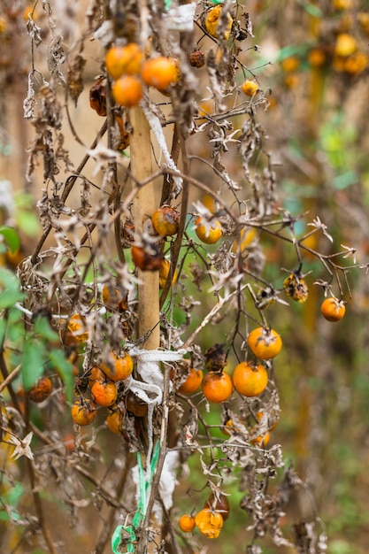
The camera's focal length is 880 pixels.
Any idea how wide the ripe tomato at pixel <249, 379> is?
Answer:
About 0.027 m.
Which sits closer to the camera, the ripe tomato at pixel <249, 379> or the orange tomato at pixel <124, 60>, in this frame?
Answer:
The orange tomato.
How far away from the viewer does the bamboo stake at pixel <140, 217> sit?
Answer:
About 0.658 m.
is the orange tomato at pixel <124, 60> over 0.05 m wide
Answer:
No.
